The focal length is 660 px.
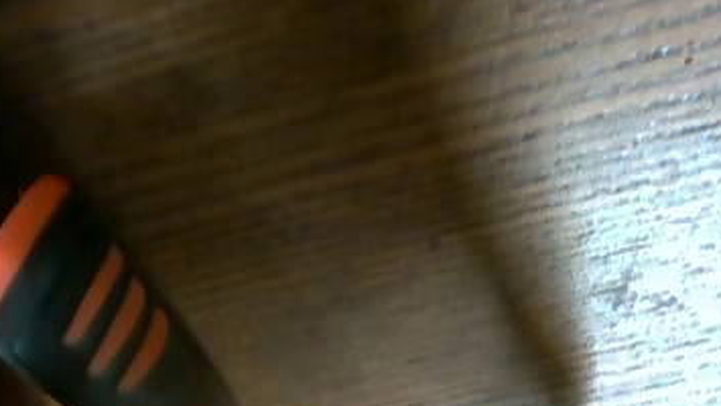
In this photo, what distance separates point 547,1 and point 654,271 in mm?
41

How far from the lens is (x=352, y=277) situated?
0.089m

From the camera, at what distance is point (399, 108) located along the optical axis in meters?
0.080

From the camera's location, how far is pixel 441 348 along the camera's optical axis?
0.095m

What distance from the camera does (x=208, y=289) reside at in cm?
8.9

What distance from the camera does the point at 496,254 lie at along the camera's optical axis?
89 mm

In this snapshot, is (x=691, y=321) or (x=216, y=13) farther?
(x=691, y=321)

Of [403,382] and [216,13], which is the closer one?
[216,13]

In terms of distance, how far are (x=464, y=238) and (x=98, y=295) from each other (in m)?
0.046

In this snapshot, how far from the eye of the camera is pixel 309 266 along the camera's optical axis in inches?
3.47

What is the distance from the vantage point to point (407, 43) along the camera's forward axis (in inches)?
3.01

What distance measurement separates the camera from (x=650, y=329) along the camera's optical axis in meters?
0.096

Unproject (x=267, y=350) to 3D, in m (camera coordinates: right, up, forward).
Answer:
(-0.013, -0.021, 0.094)

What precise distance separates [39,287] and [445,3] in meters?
0.054

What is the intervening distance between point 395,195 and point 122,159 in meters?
0.034

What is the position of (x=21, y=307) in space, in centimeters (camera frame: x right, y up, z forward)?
(-3.7, -1.1, 6.9)

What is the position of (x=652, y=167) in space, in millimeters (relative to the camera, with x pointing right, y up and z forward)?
(37, 4, 85)

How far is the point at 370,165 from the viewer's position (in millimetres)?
82

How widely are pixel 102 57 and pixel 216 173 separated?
0.061 feet

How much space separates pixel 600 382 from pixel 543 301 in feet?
0.061
